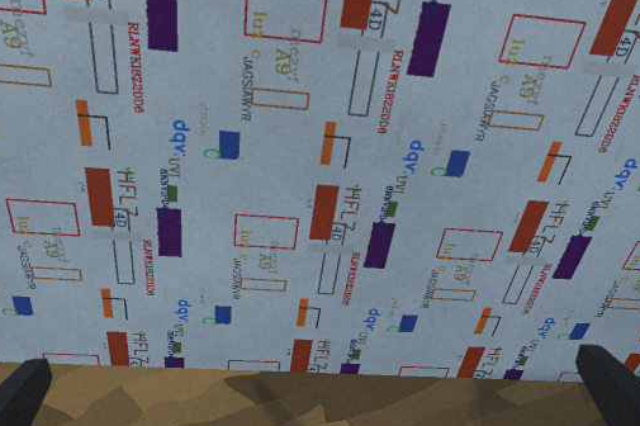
1. Align with the spot at (x=522, y=388): left or right? Format: JSON
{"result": "right"}
2. Check: the spot at (x=549, y=335) lies to the left of the end effector? Format: JSON
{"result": false}
3. Along the gripper's pointing direction, would the sheet of paper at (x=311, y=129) lie beyond a 1 in advance? Format: JSON
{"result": true}
4. hand lined up w/ the sheet of paper to within 2 in? Format: JSON
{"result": true}
5. If the end effector travels 1 in straight along where it's pointed, does it stop short of the spot at (x=522, y=388)? Format: JSON
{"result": true}
6. 1.7 in forward along the gripper axis — would that still leave it short of the spot at (x=549, y=335)? Format: JSON
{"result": true}
